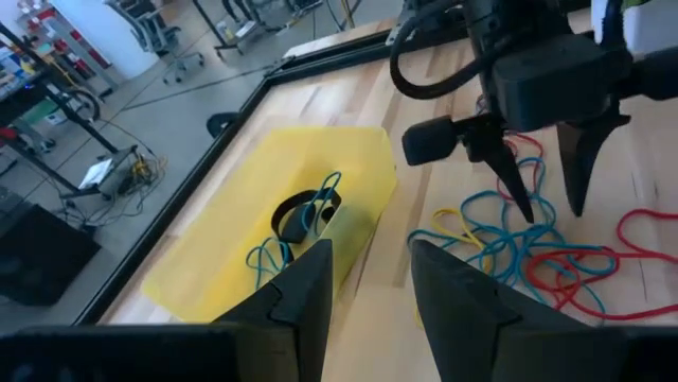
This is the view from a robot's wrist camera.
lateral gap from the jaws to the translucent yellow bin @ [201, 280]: 7.0 inches left
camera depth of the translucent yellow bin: 16.0 inches
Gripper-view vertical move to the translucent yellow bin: Down
